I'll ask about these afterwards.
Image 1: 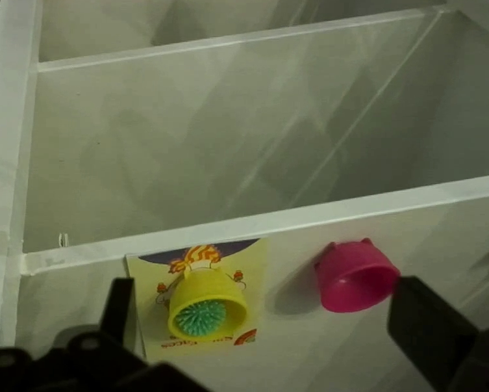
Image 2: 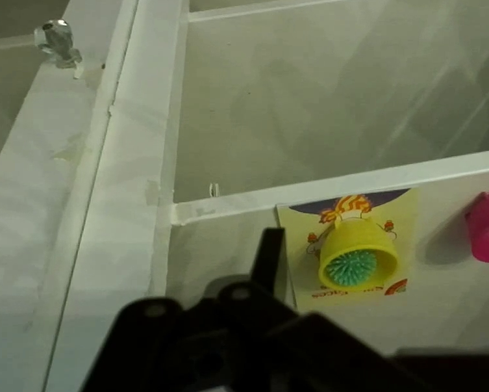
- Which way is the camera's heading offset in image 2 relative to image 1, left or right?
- Left
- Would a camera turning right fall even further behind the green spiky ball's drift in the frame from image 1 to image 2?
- No
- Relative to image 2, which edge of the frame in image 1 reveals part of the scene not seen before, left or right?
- Right
